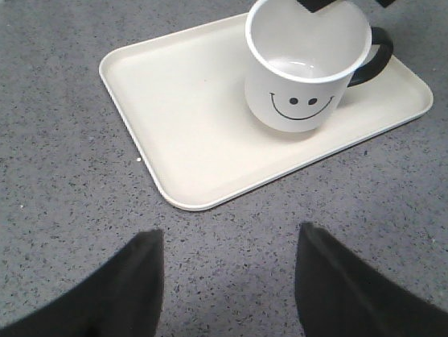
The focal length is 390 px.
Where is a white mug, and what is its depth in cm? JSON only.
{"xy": [309, 55], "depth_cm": 36.7}
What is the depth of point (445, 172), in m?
0.370
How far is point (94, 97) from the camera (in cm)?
40.3
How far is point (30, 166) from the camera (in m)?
0.349
